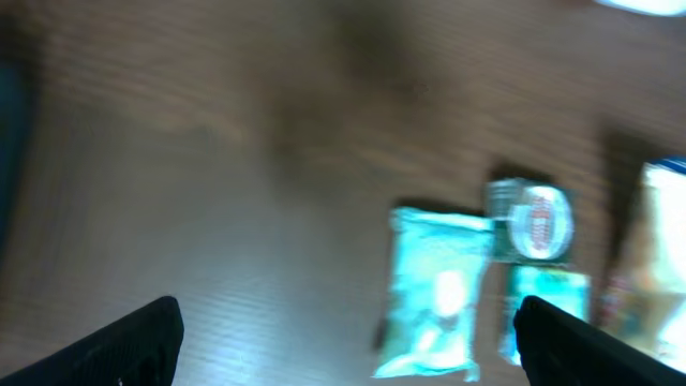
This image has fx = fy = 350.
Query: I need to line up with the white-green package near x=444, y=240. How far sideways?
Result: right: 7.3 cm
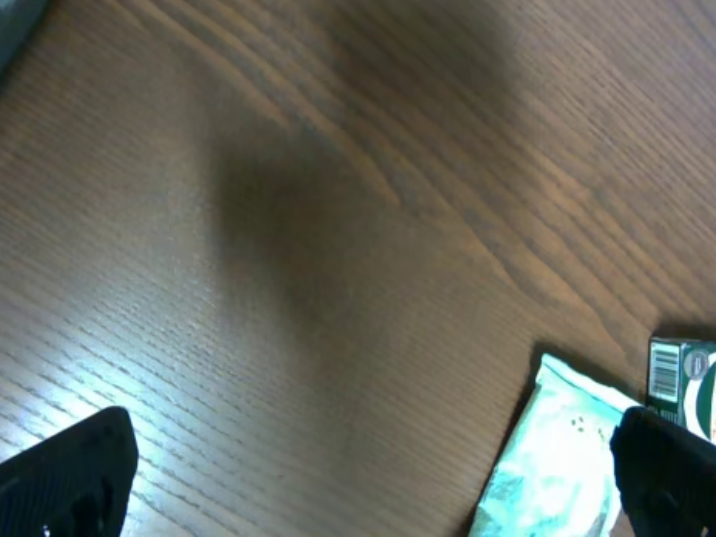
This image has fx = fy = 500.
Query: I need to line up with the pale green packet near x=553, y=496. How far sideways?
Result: right: 8.9 cm
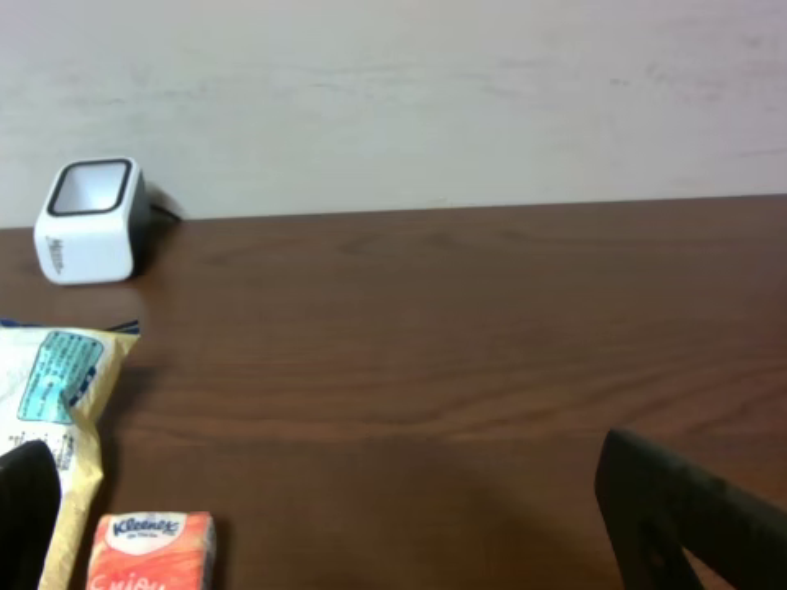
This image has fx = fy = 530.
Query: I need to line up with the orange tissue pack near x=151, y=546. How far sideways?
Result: left: 7.1 cm
